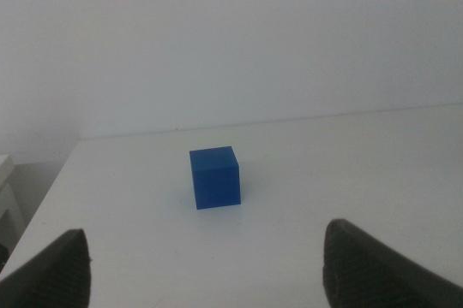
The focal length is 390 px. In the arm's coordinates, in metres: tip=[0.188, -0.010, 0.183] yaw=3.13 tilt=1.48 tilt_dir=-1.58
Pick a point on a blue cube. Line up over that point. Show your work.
Blue cube: at (215, 177)
Going straight down, the gripper lands: below the image
Gap right in the image ≈ 0.007 m
Gap up in the image ≈ 0.270 m
Image right, in the arm's axes = (cos(yaw), sin(yaw)) = (cos(3.13), sin(3.13)) = (-1.000, 0.012)
Image up, in the arm's axes = (-sin(yaw), cos(yaw)) = (-0.012, -1.000)
Move = gap right · image right + gap up · image up = 0.007 · (-1.000, 0.012) + 0.270 · (-0.012, -1.000) = (-0.010, -0.270) m
Target = tip + move = (0.188, -0.010) + (-0.010, -0.270) = (0.178, -0.280) m
Distance to move = √((-0.010)² + (-0.270)²) = 0.270 m
Lined up already (within 0.02 m)? 0.270 ≥ 0.02, so no
